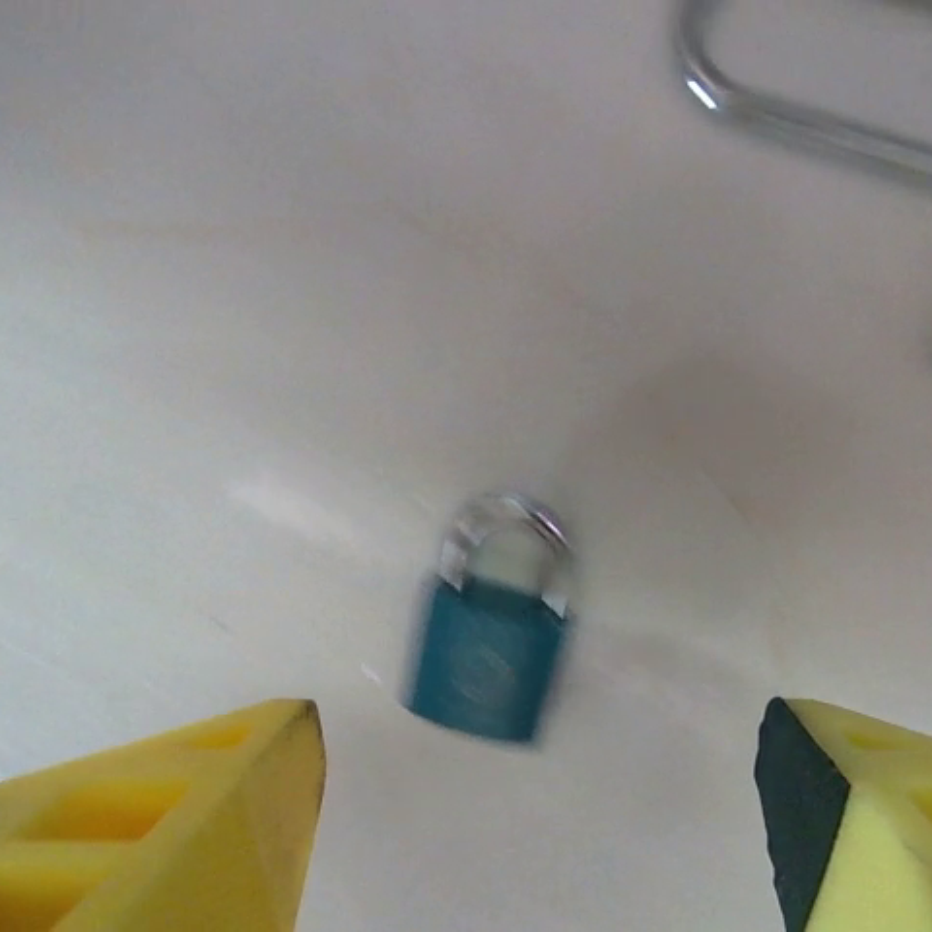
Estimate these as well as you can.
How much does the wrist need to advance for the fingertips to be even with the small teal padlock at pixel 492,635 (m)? 0.032 meters
